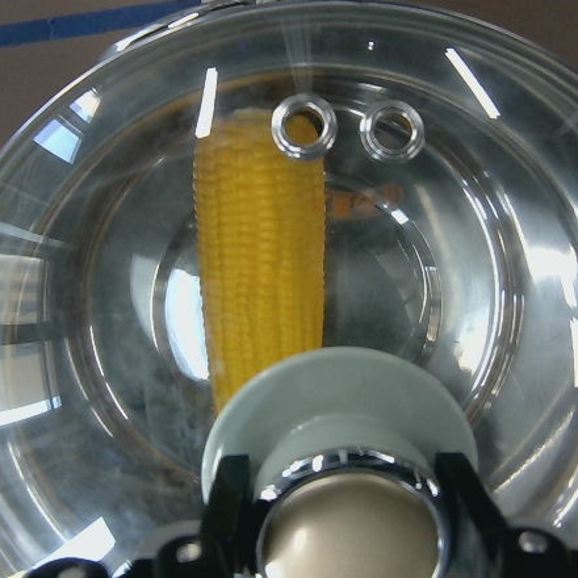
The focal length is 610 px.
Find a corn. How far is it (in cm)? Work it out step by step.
Pixel: (259, 200)
Edges: (200, 261), (323, 254)
Span in the image = sqrt((323 - 200)^2 + (261 - 254)^2) = 123 px
Real span ≈ 4.8 cm
Distance from the camera = focal length * real span / span in the image = 610 * 4.8 / 123 = 23.8 cm
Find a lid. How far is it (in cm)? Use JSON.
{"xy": [516, 246], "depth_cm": 25.4}
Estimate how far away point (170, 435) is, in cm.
27.0
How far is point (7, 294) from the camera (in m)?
0.19
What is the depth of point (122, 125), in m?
0.18
